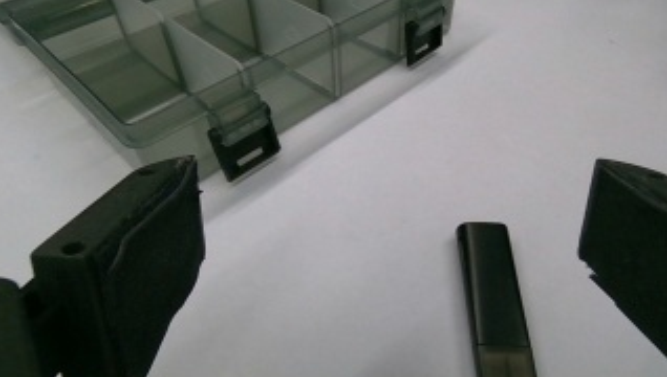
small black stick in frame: True
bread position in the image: No bread in this image
